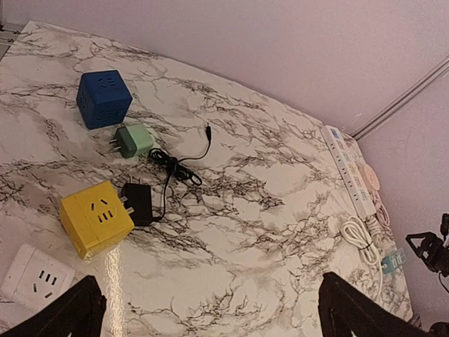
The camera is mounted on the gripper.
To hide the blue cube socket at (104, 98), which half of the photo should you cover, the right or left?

Left.

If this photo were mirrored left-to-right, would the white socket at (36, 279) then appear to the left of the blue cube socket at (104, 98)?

No.

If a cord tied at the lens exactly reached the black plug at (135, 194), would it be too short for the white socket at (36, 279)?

No.

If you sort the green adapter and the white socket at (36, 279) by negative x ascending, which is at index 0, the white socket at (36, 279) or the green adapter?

The green adapter.

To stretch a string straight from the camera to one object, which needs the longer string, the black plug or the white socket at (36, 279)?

The black plug.

